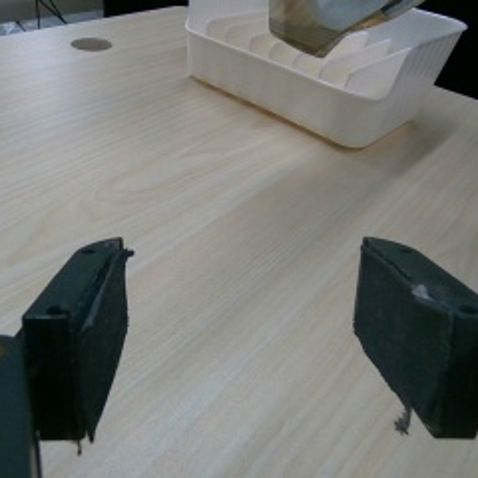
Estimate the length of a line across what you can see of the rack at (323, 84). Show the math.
Real span: about 23.3 cm
Edge pixels: (189, 65), (433, 81)
Span in the image = sqrt((433 - 189)^2 + (81 - 65)^2) = 245 px
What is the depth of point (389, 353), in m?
0.086
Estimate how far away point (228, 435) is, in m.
0.180
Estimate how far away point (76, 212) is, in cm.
27.9
